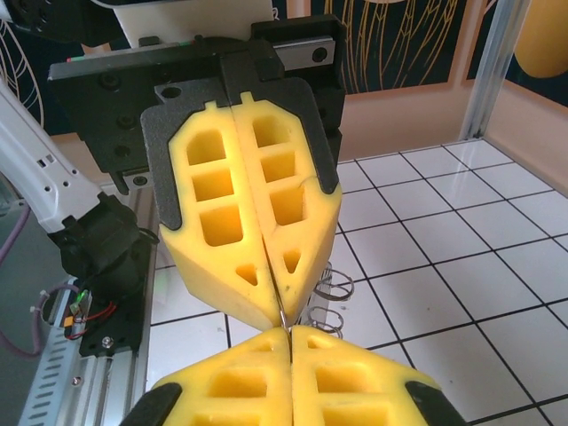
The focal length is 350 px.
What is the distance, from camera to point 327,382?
72 millimetres

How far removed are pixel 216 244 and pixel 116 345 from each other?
0.40m

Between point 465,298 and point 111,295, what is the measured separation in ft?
1.52

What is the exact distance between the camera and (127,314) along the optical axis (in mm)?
458

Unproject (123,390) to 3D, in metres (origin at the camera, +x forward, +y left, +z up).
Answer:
(0.390, 0.180, -0.195)

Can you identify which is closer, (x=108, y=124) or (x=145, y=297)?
(x=108, y=124)

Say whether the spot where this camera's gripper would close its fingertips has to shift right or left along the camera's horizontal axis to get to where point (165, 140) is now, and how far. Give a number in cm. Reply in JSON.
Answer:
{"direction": "left", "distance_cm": 3.6}

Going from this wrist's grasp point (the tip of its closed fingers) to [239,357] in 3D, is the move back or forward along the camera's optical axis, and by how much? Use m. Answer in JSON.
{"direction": "back", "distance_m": 0.020}

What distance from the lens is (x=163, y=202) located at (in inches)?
3.74

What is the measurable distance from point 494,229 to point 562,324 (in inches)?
6.80

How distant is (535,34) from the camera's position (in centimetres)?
65.3

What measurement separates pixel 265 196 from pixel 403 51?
0.72m

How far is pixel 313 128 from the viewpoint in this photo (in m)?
0.11

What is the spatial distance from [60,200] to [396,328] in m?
0.41

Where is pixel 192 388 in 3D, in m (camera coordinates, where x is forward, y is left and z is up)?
(0.063, 0.016, -0.031)

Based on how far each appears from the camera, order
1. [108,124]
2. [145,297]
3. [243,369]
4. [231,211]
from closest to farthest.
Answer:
[243,369] → [231,211] → [108,124] → [145,297]

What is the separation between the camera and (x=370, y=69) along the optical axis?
706 millimetres

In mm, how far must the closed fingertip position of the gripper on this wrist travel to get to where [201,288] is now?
31

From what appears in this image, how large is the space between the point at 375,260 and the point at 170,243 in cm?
46.1

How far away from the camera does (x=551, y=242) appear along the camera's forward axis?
0.53m

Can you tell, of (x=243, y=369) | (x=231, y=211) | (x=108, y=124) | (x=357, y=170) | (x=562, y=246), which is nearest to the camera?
(x=243, y=369)

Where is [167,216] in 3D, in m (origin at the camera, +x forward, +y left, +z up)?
(0.094, 0.031, 0.000)

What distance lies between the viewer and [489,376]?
37.9cm

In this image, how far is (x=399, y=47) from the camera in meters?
0.69

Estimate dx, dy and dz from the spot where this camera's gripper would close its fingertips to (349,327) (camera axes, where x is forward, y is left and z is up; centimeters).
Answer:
(34.3, -7.9, -10.4)

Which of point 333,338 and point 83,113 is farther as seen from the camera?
point 83,113
